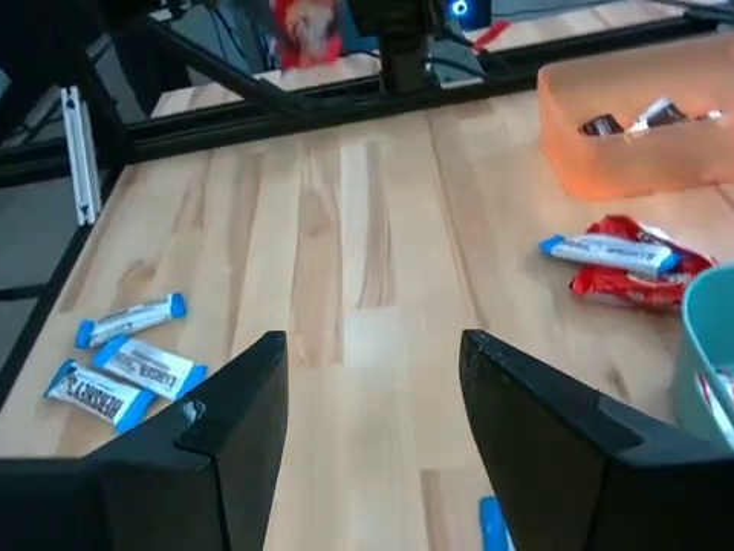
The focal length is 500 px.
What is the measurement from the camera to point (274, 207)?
49.0cm

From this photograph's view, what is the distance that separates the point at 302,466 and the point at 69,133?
0.464 m

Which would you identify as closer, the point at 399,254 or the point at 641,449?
the point at 641,449

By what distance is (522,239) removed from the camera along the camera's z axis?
40.8 centimetres

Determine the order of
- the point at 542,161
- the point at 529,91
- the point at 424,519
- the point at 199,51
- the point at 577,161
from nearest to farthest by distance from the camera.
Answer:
the point at 424,519 → the point at 577,161 → the point at 542,161 → the point at 199,51 → the point at 529,91

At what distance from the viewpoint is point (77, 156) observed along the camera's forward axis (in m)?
0.532

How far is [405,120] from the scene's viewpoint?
0.563 meters

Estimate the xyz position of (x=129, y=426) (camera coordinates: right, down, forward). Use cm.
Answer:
(-16.6, 10.5, 33.9)

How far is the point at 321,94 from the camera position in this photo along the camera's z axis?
0.601 meters

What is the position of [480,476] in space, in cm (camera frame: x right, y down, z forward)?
(6.4, 11.4, 28.7)

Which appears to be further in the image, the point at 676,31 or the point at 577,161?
the point at 676,31

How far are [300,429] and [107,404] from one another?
0.470 feet

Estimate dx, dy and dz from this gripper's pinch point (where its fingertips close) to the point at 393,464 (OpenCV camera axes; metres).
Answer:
(0.011, 0.095, 0.189)

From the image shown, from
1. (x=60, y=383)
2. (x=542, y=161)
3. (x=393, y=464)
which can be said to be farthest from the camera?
(x=542, y=161)

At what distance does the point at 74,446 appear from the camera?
0.338 meters

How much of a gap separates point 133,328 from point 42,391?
8.3 cm

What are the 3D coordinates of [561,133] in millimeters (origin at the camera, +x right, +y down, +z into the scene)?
(157, -114, 408)

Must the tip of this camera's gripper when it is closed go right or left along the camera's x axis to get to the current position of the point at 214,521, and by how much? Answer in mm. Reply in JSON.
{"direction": "left", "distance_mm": 22}

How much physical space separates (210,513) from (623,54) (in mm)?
512

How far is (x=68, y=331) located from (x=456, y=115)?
17.41 inches

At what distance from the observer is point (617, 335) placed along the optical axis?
335 millimetres

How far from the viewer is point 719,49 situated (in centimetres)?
45.0

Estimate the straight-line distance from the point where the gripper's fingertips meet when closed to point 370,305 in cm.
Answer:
27.6

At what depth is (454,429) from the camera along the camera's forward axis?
1.011 feet

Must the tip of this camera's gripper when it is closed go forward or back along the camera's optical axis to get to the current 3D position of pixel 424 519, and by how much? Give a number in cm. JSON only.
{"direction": "forward", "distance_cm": 16.6}

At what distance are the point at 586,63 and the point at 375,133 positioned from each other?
21.6 centimetres

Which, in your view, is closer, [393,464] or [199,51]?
[393,464]
